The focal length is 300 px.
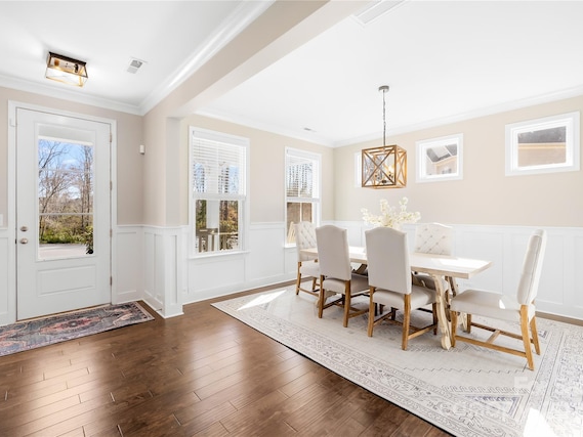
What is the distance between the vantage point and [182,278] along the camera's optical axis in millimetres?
4007

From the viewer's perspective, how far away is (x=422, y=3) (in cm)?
208

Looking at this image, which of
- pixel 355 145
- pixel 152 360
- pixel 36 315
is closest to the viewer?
pixel 152 360

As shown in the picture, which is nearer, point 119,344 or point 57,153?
point 119,344

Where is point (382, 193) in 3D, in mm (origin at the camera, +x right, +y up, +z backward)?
(1624, 439, -5403)

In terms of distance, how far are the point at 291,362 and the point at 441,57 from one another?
302cm

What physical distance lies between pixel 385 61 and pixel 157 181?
2857mm

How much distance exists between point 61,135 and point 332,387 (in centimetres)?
395

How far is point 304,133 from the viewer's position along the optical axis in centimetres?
548

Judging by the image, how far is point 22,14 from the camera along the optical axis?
219 cm

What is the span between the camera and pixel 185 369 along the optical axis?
2.39 m

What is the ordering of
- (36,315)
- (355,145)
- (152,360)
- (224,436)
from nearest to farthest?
(224,436) < (152,360) < (36,315) < (355,145)

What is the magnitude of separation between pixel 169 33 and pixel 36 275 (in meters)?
3.02

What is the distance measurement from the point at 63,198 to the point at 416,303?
4047 millimetres

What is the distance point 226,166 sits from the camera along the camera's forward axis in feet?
14.9

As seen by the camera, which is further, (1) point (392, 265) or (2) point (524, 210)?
(2) point (524, 210)

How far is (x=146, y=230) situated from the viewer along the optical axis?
13.3 feet

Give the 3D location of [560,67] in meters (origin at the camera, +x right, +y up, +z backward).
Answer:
(2.66, 1.50, -2.99)

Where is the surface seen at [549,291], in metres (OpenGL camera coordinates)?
(3.17, -0.89, -3.72)

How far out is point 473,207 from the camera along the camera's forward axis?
4.36 metres

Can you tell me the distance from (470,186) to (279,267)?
3198 mm

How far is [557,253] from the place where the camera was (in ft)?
12.0

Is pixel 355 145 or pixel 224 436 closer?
pixel 224 436
